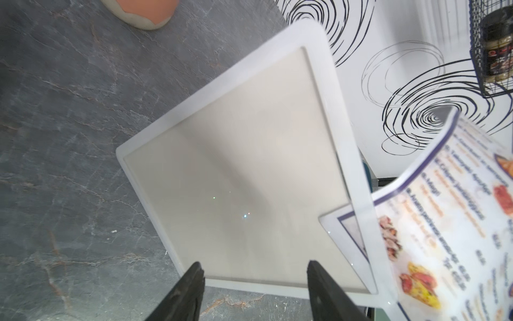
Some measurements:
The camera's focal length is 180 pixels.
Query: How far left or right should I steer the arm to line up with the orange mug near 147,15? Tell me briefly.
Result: 0.122 meters left, approximately.
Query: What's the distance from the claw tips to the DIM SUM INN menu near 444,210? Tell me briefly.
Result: About 0.131 meters.
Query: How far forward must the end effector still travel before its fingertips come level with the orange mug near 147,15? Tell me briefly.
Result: Around 0.189 meters forward.
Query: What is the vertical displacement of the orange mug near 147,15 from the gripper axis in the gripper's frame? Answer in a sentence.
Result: It's 0.136 meters up.
